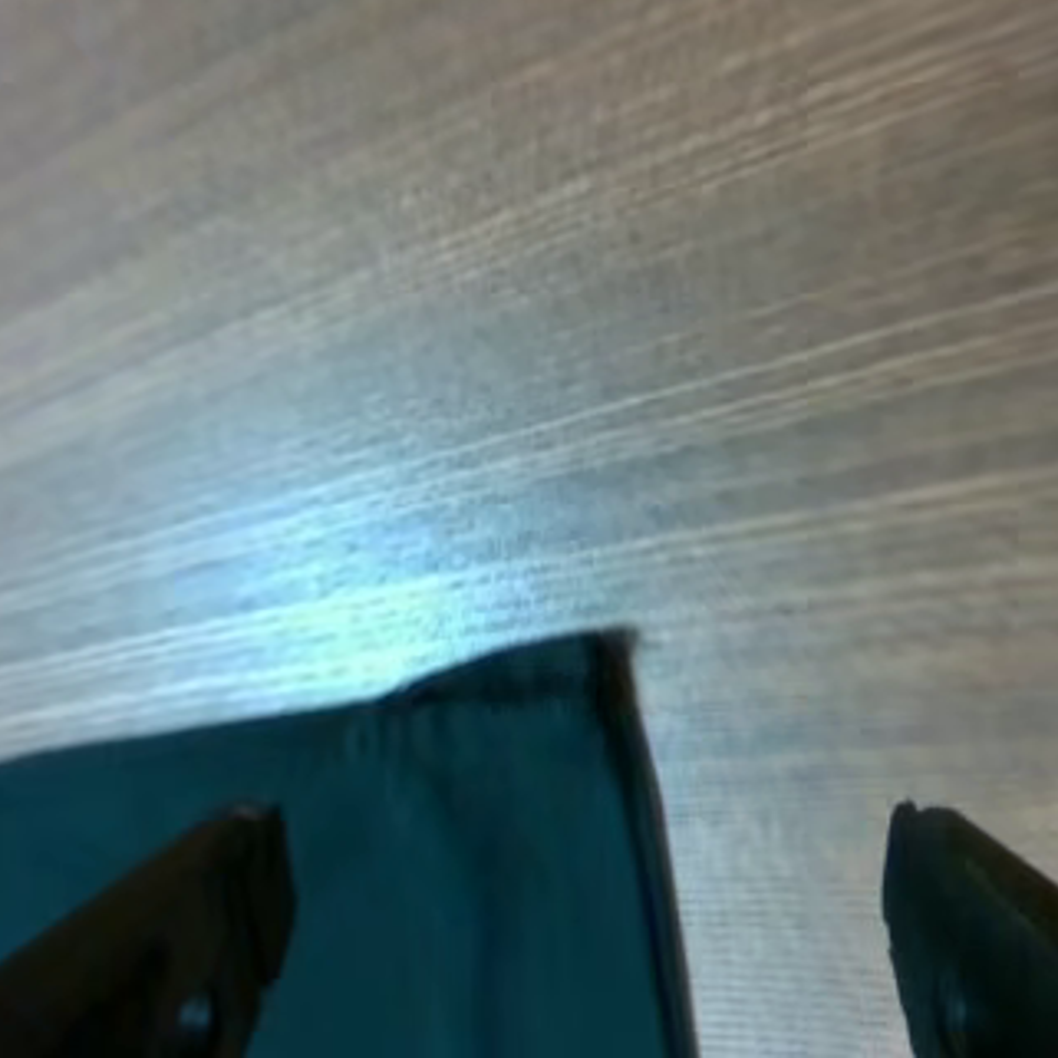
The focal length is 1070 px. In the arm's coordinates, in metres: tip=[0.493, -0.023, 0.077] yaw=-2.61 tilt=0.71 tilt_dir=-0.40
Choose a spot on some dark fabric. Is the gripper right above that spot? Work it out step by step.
Dark fabric: pixel (459, 792)
Where the gripper would land: (834, 739)
Offset right in the image ≈ -0.073 m
Offset up in the image ≈ -0.015 m
Image right, in the arm's axes = (cos(yaw), sin(yaw)) = (cos(-2.61), sin(-2.61)) = (-0.862, -0.507)
Image up, in the arm's axes = (-sin(yaw), cos(yaw)) = (0.507, -0.862)
Move = offset right · image right + offset up · image up = -0.073 · (-0.862, -0.507) + (-0.015) · (0.507, -0.862) = (0.055, 0.050) m
Target = tip + move = (0.493, -0.023) + (0.055, 0.050) = (0.548, 0.027) m
Distance to move = √(0.055² + 0.050²) = 0.074 m
Lined up (within 0.02 m)? 0.074 ≥ 0.02, so no
